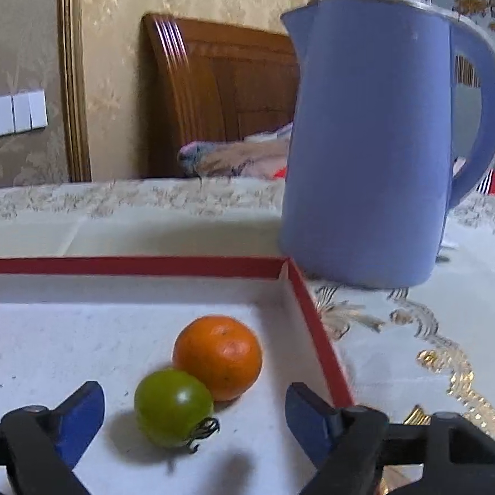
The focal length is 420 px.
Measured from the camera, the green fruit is 16.7 cm away.
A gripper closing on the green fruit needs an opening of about 3.4 cm.
